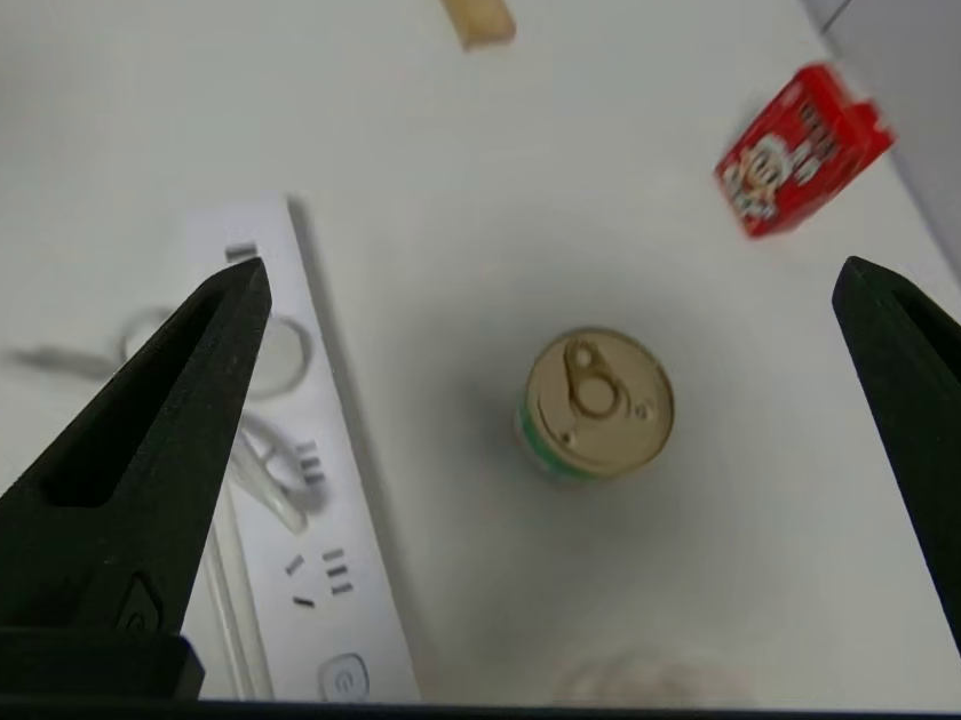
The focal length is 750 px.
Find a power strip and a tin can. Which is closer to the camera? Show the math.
Power strip: pixel (299, 584), depth ≈ 26.9 cm
Tin can: pixel (594, 415), depth ≈ 31.6 cm
Compare the depths: 26.9 < 31.6
Answer: power strip
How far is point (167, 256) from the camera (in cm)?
34.4
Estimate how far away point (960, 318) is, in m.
0.424
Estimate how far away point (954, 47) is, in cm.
40.7
